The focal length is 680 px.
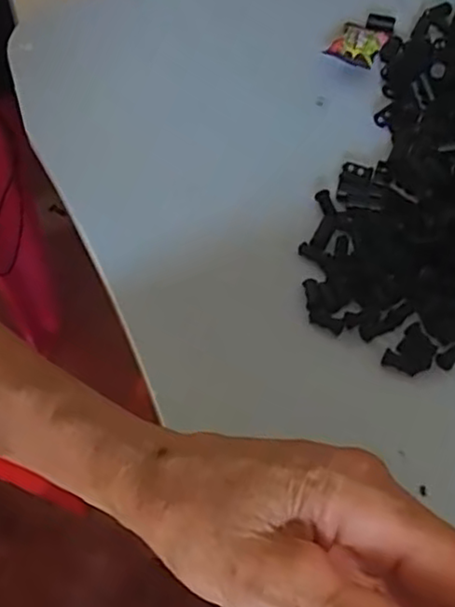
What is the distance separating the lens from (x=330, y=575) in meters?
0.206

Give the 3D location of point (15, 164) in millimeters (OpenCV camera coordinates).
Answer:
(-283, -185, 893)

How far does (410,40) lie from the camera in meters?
0.438

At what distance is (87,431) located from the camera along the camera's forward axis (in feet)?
0.849

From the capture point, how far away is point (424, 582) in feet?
0.684

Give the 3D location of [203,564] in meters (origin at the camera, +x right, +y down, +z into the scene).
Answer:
(-0.007, 0.079, 0.212)

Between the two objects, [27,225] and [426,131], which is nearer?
[426,131]

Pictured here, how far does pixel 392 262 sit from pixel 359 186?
5.2 centimetres

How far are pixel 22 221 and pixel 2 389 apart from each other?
0.678 meters

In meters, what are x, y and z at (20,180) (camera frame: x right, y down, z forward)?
(-0.280, -0.166, 0.902)

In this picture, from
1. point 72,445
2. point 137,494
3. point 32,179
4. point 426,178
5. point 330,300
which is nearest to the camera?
point 137,494

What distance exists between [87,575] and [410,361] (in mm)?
251

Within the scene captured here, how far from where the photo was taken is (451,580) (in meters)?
0.203

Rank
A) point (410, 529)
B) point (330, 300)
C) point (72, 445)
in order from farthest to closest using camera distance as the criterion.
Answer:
point (330, 300), point (72, 445), point (410, 529)

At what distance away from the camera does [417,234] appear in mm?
339

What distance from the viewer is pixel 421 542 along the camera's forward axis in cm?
20.5

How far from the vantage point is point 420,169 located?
0.377 m

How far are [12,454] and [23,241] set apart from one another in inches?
27.16

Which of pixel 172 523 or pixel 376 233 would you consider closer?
pixel 172 523

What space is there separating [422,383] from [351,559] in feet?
0.368

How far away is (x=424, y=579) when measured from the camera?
0.208 meters

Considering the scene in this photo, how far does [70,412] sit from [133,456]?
41mm
